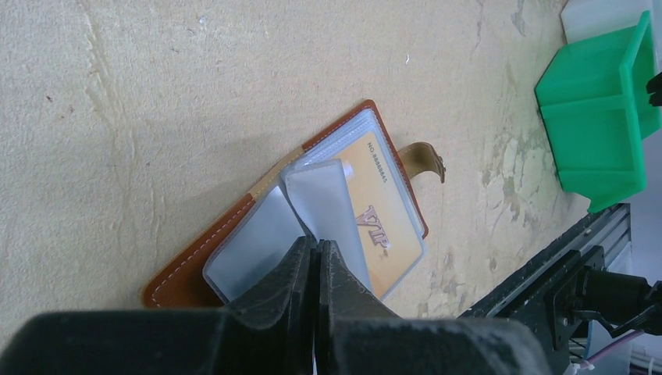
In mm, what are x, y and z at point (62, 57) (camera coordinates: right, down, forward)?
(-95, -46, 116)

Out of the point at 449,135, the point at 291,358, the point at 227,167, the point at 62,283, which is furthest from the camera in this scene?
the point at 449,135

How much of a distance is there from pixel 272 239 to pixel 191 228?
3.5 centimetres

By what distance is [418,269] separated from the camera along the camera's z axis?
0.790ft

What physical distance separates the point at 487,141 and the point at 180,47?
257 mm

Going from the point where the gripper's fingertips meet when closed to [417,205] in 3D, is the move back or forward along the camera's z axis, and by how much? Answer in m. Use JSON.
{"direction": "forward", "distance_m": 0.082}

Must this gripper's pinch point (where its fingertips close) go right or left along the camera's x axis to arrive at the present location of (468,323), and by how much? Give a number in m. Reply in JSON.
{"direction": "right", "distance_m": 0.020}

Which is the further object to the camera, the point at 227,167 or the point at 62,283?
the point at 227,167

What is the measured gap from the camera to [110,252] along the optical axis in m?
0.125

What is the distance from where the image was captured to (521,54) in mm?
342

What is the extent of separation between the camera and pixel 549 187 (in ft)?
1.294

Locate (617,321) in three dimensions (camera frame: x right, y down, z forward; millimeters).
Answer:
(326, 153, 385)

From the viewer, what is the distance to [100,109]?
12.3 centimetres

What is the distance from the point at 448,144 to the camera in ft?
0.857

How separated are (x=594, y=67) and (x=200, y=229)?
38.3 cm

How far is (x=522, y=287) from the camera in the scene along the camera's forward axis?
360 millimetres

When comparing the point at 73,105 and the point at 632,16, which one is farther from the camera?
the point at 632,16

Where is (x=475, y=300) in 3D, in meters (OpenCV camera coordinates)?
(0.122, 0.097, 0.292)

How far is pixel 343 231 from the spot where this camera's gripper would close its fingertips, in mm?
14

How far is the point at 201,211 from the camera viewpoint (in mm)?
146

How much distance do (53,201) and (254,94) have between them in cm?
8.9

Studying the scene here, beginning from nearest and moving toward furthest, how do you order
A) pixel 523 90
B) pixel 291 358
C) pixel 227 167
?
pixel 291 358, pixel 227 167, pixel 523 90

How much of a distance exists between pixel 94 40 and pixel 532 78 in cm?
38.6

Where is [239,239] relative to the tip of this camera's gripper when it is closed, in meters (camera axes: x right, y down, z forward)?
(-0.033, -0.003, -0.008)

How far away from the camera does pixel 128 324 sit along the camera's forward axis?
3.2 centimetres

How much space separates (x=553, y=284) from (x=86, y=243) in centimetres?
45.4

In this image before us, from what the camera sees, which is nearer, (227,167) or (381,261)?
(227,167)
